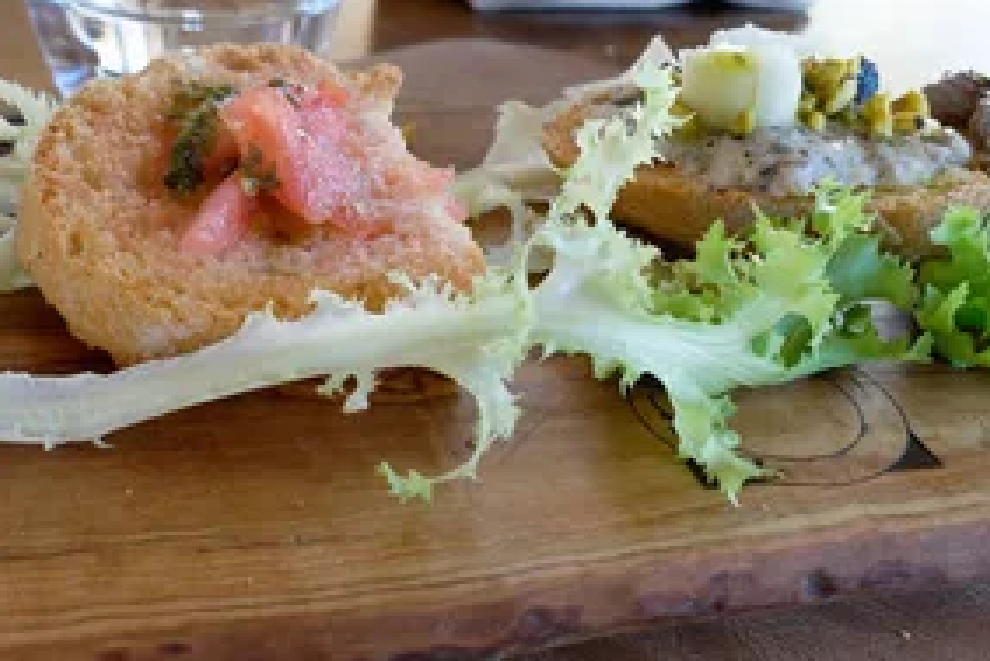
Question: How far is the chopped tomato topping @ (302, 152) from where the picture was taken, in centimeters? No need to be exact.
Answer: 29 cm.

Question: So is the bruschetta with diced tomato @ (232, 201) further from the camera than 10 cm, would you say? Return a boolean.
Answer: True

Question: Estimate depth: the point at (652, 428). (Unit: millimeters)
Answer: 284 mm.

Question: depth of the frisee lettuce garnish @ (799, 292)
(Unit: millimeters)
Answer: 284 mm.

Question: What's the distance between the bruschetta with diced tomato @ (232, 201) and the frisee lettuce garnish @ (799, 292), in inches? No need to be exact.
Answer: 3 in.

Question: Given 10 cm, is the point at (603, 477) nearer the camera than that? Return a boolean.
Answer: False

